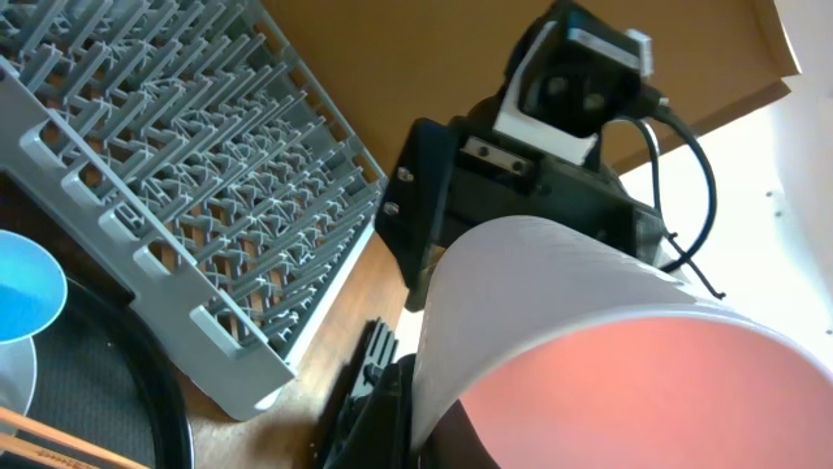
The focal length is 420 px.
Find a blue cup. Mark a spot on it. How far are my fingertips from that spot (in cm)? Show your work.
Where the fingertips would meet: pixel (413, 385), depth ~ 9.5 cm
Blue cup: pixel (33, 279), depth ~ 28.3 cm
Forward = object depth - fingertip depth = 28.3 - 9.5 = 18.8 cm
Right of the fingertips ~ -25.9 cm
Down from the fingertips ~ -0.4 cm
Straight-line distance = sqrt(forward**2 + right**2 + down**2) = sqrt(18.8**2 + (-25.9)**2 + (-0.4)**2) = 32.0 cm
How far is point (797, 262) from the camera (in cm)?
176.4
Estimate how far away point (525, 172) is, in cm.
22.8
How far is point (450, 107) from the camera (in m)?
0.780
